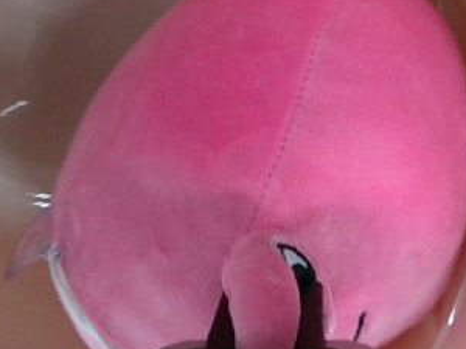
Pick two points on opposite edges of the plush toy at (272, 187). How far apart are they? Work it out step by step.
True size ≈ 13.0 cm
Edge pixels: (132, 47), (409, 323)
Size in the image = √((409 - 132)² + (323 - 47)²) = 391 px
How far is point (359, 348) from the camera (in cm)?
12.9
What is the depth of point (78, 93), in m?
0.32
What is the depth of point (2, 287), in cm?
30.2
